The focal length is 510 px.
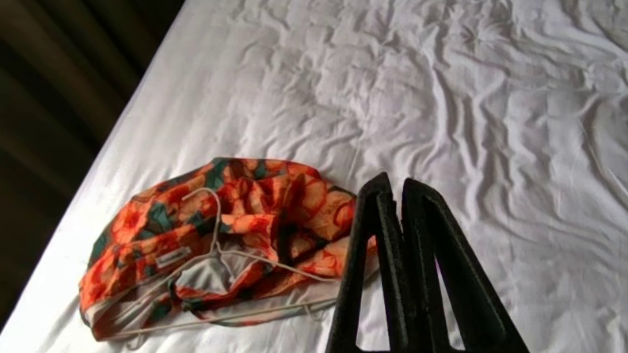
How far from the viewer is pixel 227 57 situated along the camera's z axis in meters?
1.193

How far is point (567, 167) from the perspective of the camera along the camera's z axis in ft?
2.499

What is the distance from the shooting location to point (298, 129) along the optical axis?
997 mm

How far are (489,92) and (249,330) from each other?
577 mm

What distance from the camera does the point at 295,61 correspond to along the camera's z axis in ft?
3.678

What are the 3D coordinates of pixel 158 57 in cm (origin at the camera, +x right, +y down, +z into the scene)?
(-36.5, -28.0, 127.1)

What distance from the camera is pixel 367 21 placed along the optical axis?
112.9cm

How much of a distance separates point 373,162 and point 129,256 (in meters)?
0.436

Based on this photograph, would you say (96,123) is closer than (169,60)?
No

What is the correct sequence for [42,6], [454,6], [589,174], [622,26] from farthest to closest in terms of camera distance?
[42,6] > [454,6] > [622,26] > [589,174]

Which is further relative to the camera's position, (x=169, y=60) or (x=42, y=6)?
(x=42, y=6)

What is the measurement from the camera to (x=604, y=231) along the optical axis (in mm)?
684

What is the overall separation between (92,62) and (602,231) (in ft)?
5.882

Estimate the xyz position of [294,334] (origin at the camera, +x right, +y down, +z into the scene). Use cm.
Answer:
(-2.8, 23.5, 74.8)

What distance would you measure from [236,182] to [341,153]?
195mm

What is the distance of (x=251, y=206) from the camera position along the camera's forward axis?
0.840 m

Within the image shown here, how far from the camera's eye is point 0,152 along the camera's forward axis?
5.241ft

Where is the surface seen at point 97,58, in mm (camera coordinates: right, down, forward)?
(-774, -419, 1949)

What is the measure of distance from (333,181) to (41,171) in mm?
1205

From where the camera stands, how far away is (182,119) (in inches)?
43.79

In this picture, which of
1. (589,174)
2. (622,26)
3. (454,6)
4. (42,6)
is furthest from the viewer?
(42,6)

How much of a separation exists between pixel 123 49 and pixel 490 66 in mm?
1521
